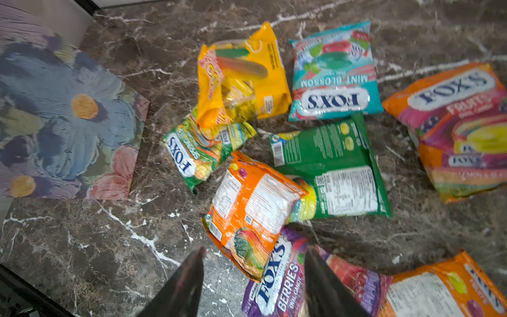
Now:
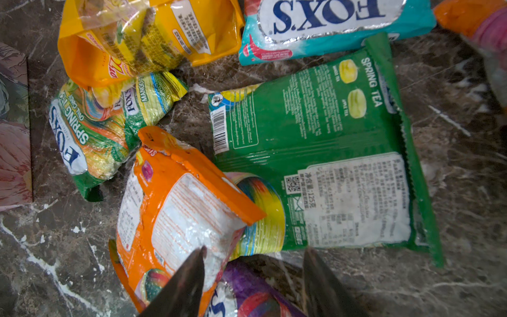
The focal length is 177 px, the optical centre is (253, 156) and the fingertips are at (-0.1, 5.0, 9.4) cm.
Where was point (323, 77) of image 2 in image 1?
[333, 130]
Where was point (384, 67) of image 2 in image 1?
[361, 128]
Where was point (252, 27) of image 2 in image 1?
[297, 105]
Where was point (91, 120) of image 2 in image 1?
[202, 145]
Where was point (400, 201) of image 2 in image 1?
[371, 188]
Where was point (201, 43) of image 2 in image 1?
[269, 110]
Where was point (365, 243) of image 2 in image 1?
[357, 211]
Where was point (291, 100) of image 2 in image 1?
[318, 140]
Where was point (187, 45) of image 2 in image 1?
[263, 111]
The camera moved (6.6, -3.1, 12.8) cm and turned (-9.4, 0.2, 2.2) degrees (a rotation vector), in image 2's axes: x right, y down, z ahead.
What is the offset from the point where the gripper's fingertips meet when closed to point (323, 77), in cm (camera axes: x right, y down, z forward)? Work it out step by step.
In image 1: (333, 130)
Lens distortion: small
With the camera's turn undone = (333, 130) rotated by (9.4, -0.2, -2.2) degrees = (334, 96)
Parallax in y = 96 - 77 = 19 px
Pixels from centre = 96 - 156 = -60 px
Depth = (focal length · move down - pixels from centre · move ahead) / parallax = (177 · (-3.1) - (-60) · 12.8) / 19 = (-548.7 - (-768)) / 19 = 219.3 / 19 = 11.5 cm
Right of the camera ≈ 4.5 cm
Down from the camera ≈ -4.9 cm
From the fingertips = (right, down, depth) - fingertips = (4.5, -4.9, 11.5) - (-0.1, 5.0, 9.4) = (4.6, -9.9, 2.1) cm
Between the fingers? no
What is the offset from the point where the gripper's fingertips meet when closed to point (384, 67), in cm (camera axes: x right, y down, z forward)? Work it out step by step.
In image 1: (361, 128)
Lens distortion: small, but non-square pixels can throw off triangulation
Depth by eye ≈ 11.5 cm
Right of the camera ≈ 8.5 cm
Down from the camera ≈ -5.4 cm
From the fingertips = (right, down, depth) - fingertips = (8.5, -5.4, 11.5) - (-0.1, 5.0, 9.4) = (8.6, -10.4, 2.1) cm
Between the fingers? no
